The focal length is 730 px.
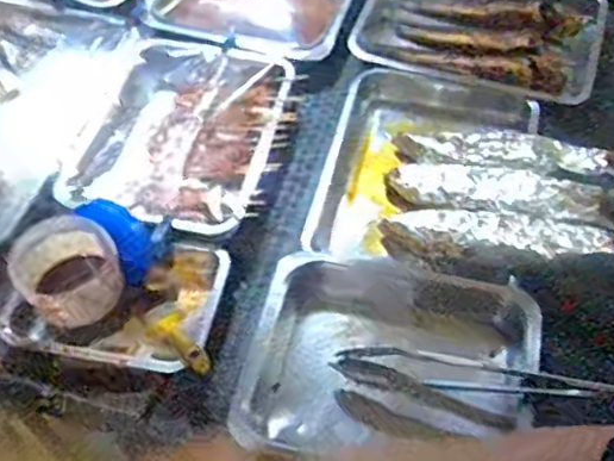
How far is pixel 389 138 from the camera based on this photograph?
112.9 cm

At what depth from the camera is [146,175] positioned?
1.04 m

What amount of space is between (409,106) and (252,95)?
0.25 m

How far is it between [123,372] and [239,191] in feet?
0.94

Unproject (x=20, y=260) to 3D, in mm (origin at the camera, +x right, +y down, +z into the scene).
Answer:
(-336, 35, 886)

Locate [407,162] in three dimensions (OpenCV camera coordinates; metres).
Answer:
(0.151, -0.102, 1.093)

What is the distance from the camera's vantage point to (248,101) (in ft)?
3.70

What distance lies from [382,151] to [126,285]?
1.415ft

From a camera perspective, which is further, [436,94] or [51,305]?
[436,94]

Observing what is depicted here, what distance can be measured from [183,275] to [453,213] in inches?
14.59

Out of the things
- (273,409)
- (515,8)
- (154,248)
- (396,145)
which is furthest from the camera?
(515,8)

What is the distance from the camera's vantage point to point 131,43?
4.074 ft

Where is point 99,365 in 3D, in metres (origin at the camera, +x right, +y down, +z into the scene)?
(-0.249, 0.162, 0.894)

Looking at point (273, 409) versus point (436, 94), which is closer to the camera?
point (273, 409)

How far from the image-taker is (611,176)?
98.1 cm

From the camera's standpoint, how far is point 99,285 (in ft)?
3.05

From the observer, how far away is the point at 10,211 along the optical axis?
41.47 inches

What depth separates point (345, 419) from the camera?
0.87 m

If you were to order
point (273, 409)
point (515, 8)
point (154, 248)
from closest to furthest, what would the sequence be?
point (273, 409)
point (154, 248)
point (515, 8)

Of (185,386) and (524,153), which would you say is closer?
(185,386)

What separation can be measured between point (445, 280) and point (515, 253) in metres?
0.10

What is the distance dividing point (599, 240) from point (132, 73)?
29.55 inches

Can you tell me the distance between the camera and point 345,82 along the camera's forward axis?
118.6 centimetres
